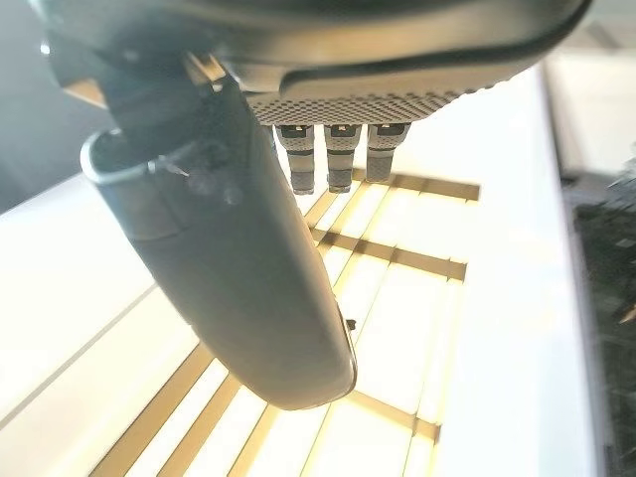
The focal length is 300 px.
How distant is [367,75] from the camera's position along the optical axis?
0.176ft

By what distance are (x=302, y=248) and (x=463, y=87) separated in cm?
4.7

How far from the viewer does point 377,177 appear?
0.174m

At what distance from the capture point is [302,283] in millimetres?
61

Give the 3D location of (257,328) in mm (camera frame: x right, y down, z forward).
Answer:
(-12, 16, 62)

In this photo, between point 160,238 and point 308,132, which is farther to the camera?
point 308,132

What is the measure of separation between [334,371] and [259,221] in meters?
0.049

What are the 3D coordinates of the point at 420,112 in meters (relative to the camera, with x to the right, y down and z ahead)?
(0.027, -0.036, 0.079)

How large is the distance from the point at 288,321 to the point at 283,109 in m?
0.050

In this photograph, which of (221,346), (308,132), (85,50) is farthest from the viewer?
(308,132)

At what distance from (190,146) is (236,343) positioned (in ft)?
0.131

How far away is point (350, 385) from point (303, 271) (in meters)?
0.048

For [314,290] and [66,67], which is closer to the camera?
[66,67]

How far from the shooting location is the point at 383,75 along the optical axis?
5.4 cm

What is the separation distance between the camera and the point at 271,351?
6.7 cm

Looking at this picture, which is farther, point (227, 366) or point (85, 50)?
point (227, 366)

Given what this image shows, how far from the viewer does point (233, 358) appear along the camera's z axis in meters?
0.067

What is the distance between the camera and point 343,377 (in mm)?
84

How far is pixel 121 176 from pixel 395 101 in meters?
0.059

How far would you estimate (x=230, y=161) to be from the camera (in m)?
0.046

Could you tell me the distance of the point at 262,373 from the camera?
0.235 ft

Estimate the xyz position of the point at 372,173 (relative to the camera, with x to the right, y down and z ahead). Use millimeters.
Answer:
(32, -43, 171)

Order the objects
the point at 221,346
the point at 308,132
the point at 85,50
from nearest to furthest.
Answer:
the point at 85,50 < the point at 221,346 < the point at 308,132
